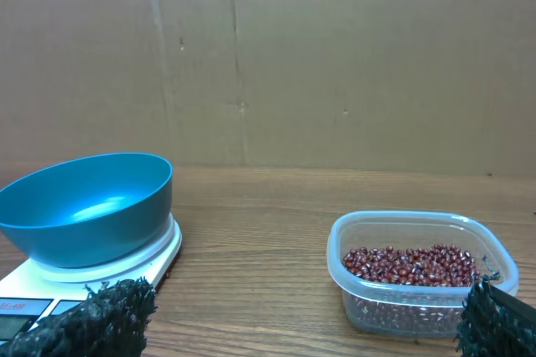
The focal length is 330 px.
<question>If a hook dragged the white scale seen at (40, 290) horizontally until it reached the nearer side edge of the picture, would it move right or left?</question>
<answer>left</answer>
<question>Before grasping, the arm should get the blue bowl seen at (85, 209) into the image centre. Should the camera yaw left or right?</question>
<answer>left</answer>
